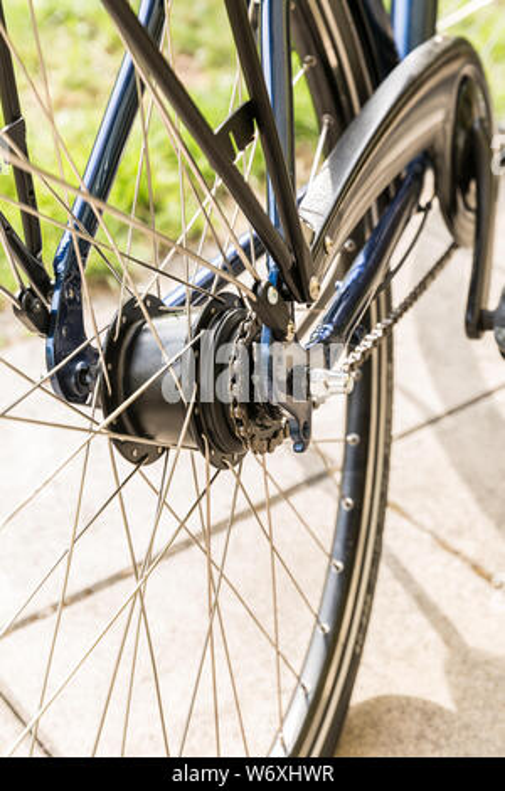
Operator: Find the real distance, not the image one, between the bicycle chain located at 391,320 and the wheel hub located at 187,382. Roughly is fine.
Robot: Roughly 9 inches.
Operator: Any idea how wide the wheel hub is? Roughly is fine.
Robot: Roughly 5 inches.
Operator: Quick one: depth of the wheel hub? Roughly is fine.
Robot: Roughly 36 inches.
Operator: At what distance from the camera does the bicycle chain appear? Roughly is fine.
Robot: Roughly 44 inches.
